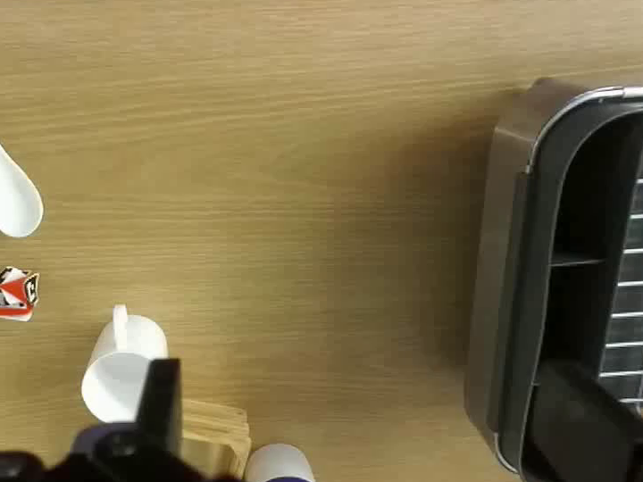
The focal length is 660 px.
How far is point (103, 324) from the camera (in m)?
0.608
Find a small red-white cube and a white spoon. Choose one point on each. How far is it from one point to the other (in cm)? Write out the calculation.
Small red-white cube: pixel (13, 293), depth ~ 55.5 cm
White spoon: pixel (4, 180), depth ~ 54.2 cm
Offset across the image ~ 9.3 cm
Depth offset = 55.5 - 54.2 = 1.3 cm
Straight-line distance = sqrt(offset across the image**2 + depth offset**2) = sqrt(9.3**2 + 1.3**2) = 9.4 cm
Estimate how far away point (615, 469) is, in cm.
12.8
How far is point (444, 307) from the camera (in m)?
0.623
